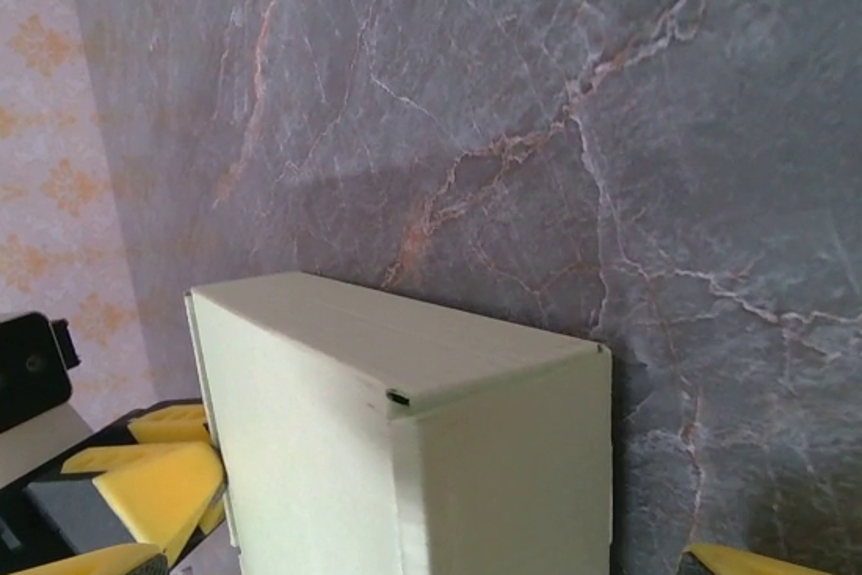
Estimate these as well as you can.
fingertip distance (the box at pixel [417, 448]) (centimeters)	2.0
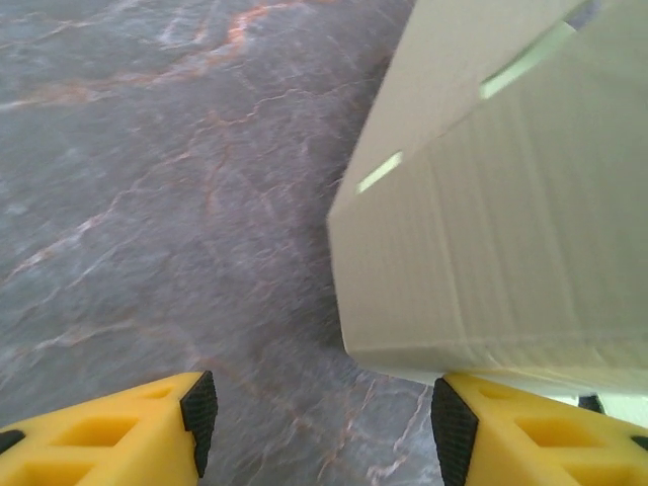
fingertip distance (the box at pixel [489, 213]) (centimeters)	5.5
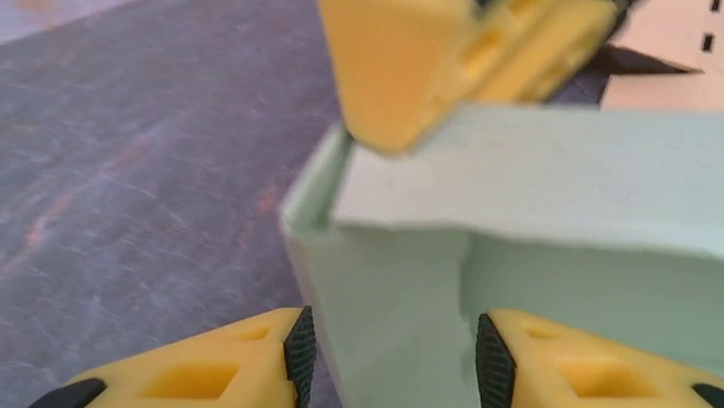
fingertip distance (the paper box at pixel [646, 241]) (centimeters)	4.8
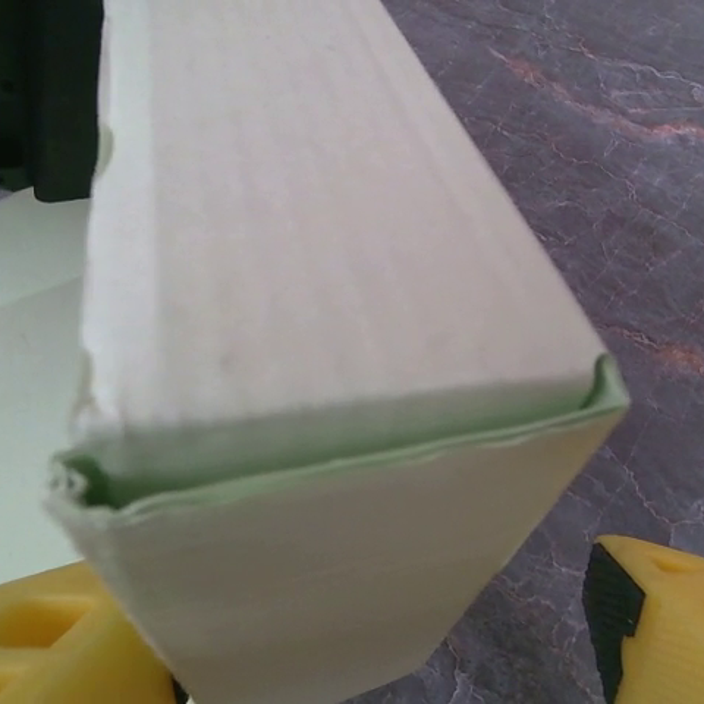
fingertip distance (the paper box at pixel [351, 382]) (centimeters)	6.1
